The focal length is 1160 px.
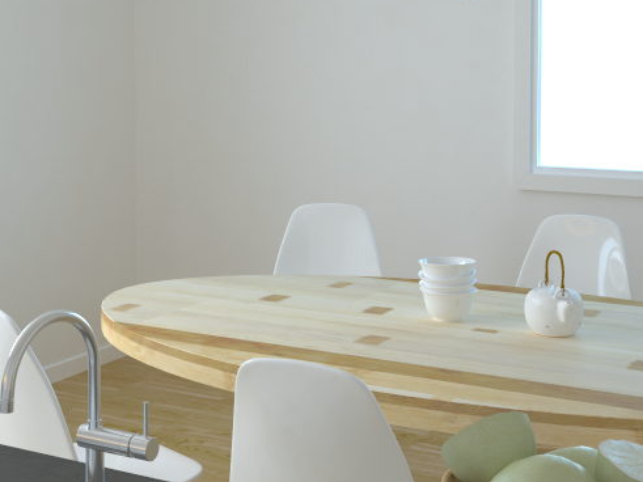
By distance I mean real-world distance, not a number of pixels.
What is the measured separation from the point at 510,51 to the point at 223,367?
234 centimetres

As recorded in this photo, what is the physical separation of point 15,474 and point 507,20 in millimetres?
3562

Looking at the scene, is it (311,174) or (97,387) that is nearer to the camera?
(97,387)

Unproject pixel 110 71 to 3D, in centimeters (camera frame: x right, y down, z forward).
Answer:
(-97, -78, 528)

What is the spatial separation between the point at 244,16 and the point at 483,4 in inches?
44.5

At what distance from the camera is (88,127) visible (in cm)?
518

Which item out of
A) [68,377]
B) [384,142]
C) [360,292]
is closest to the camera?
[360,292]

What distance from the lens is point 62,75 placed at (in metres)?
4.98

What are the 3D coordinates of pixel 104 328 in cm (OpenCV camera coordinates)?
(-60, 24, 321)

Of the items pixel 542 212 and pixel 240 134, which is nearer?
pixel 542 212

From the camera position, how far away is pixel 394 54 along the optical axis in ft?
15.8

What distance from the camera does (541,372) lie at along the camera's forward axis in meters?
2.64

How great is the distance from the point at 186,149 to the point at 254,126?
388 mm

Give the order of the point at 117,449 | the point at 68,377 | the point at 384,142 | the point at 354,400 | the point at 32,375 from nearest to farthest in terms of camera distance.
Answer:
the point at 117,449
the point at 354,400
the point at 32,375
the point at 384,142
the point at 68,377

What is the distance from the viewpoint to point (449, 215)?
480 centimetres

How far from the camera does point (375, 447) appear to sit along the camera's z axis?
2.05m

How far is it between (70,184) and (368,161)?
4.35 feet

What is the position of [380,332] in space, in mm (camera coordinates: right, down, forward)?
(149, 228, 3002)

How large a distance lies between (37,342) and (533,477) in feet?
14.3

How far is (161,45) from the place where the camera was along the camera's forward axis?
5.35 meters

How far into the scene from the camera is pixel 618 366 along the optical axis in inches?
106

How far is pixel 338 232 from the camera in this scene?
4136 millimetres

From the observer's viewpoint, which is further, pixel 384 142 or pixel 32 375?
pixel 384 142
